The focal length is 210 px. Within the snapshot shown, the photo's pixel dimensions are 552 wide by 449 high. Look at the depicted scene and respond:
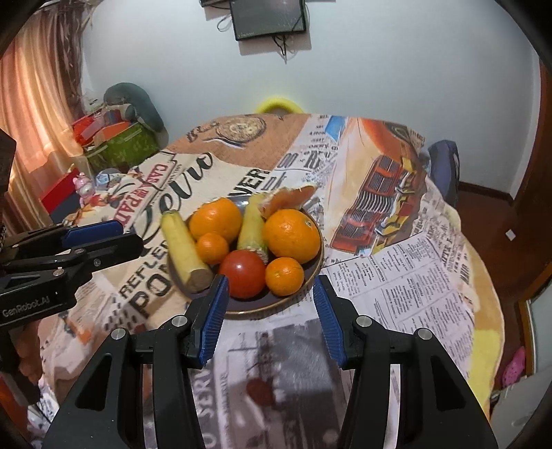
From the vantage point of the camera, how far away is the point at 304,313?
0.655ft

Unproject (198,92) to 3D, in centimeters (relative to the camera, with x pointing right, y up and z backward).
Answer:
(-47.4, 90.4, -114.7)

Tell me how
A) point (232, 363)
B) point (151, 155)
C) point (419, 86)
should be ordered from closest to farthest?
1. point (232, 363)
2. point (419, 86)
3. point (151, 155)

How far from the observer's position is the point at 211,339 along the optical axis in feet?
0.255

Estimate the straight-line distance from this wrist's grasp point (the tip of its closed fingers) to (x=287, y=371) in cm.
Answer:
9.8

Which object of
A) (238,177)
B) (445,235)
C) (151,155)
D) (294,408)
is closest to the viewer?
(294,408)

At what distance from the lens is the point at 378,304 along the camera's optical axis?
190 millimetres

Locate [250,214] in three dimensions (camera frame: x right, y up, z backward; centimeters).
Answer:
(-2.3, 1.7, -26.1)

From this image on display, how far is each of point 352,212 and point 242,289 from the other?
7.30 inches

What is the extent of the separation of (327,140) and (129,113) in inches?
57.72

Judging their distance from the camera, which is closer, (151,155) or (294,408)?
(294,408)

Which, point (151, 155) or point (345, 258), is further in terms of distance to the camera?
point (151, 155)

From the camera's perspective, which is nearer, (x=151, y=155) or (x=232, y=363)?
(x=232, y=363)

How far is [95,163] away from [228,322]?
1691 millimetres

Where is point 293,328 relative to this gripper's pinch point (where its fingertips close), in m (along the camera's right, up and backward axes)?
(0.022, -0.060, -0.062)

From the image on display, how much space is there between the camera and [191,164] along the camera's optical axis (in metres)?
0.419

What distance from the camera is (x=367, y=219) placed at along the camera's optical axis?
272mm

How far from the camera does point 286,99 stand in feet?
3.628

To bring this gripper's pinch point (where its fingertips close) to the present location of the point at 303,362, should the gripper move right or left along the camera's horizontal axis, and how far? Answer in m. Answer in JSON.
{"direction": "right", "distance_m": 0.029}

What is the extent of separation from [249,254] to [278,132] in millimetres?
396

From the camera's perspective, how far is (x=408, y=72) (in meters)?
0.765

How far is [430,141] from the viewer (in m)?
1.012

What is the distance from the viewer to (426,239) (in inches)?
9.11

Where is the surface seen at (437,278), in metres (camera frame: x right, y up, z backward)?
(0.199, -0.059, -0.191)

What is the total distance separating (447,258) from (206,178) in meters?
0.434

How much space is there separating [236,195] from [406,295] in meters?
0.296

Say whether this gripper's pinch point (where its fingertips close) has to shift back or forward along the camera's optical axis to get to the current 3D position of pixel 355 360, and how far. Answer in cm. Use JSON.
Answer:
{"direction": "back", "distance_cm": 6.8}
